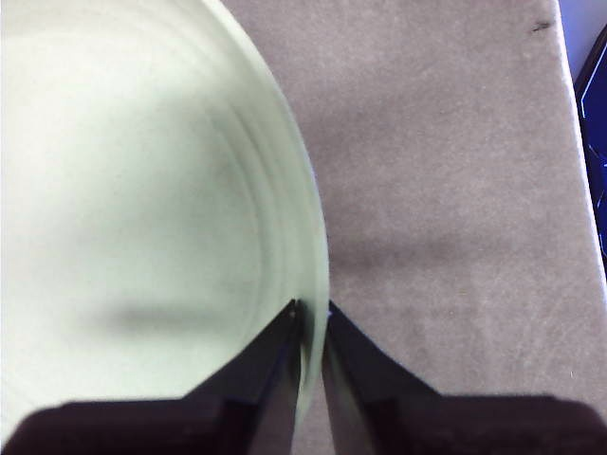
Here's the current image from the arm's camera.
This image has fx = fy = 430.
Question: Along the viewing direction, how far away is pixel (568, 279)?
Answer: 232 mm

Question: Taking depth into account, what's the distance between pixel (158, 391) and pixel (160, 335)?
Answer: 21 mm

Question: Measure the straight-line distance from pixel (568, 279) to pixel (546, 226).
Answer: 30 mm

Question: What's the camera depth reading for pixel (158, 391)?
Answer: 165 mm

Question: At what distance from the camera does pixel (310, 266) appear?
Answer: 133 mm

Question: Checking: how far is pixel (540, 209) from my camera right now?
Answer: 234 mm

